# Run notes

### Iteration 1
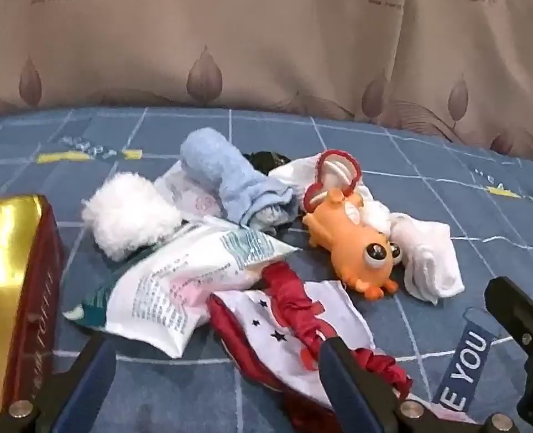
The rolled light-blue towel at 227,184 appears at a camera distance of 26.0 centimetres.
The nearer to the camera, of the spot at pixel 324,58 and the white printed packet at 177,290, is the white printed packet at 177,290.
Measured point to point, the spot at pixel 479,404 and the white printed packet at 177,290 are 21.3 centimetres apart.

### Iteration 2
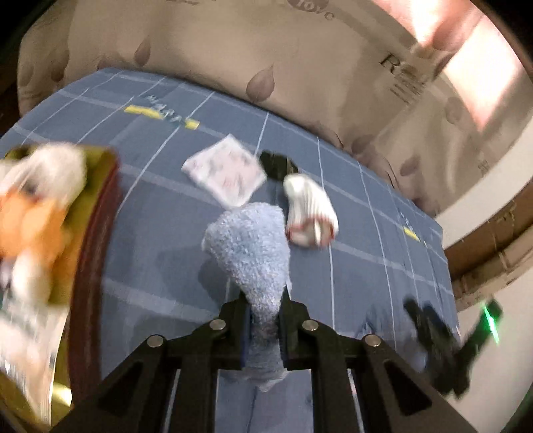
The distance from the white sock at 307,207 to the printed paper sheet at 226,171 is 10.3 centimetres.
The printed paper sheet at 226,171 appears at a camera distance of 23.1 centimetres.
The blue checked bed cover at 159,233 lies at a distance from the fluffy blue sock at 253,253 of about 11.9 centimetres.
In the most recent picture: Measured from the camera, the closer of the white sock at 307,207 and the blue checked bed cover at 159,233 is the blue checked bed cover.
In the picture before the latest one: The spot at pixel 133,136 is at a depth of 40.0 centimetres.
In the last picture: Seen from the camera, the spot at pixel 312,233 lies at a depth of 21.3 centimetres.
